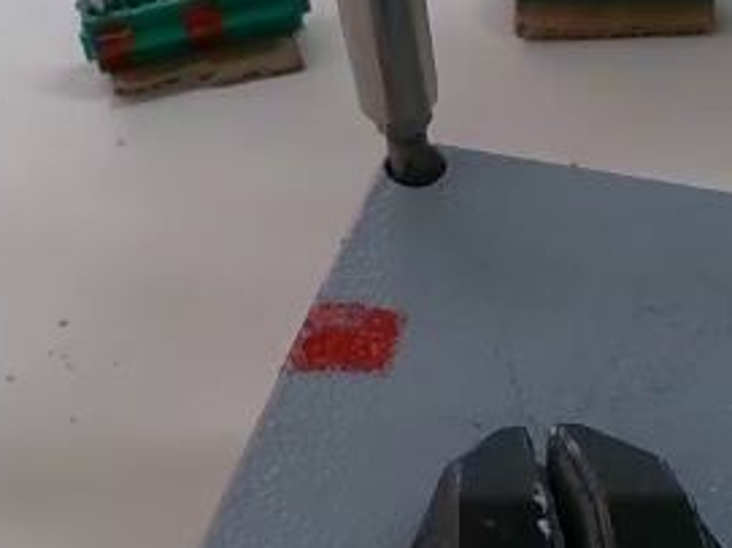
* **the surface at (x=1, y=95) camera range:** 22.8 cm
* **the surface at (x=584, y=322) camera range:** 11.2 cm
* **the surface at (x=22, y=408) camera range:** 17.2 cm
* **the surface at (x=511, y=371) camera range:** 10.8 cm
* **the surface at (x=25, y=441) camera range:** 16.8 cm
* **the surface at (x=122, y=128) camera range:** 21.9 cm
